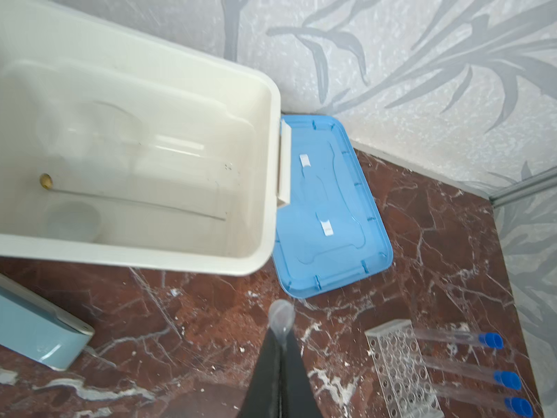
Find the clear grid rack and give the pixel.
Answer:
[399,361]

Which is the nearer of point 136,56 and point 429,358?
point 136,56

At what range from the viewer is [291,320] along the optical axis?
0.311ft

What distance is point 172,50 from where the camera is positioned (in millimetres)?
269

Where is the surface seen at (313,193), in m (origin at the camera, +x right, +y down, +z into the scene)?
(0.070, -0.029, 0.464)

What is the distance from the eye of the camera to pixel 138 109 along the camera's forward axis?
33.7 centimetres

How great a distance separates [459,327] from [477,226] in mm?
266

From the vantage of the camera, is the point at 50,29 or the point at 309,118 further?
the point at 309,118

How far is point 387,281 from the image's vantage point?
45.5 cm

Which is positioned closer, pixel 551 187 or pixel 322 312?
pixel 322 312

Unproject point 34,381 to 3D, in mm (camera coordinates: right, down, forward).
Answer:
(-274, 181, 266)

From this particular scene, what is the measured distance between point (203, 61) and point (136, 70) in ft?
0.279

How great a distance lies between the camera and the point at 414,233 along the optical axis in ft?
1.706

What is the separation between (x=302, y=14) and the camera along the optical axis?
379mm

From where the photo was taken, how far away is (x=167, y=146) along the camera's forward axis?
0.397m

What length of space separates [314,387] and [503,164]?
0.676 metres

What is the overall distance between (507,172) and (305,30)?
63.1 cm

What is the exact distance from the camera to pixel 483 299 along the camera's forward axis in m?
0.517

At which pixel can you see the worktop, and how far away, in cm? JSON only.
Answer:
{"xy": [201, 326], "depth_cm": 33.4}
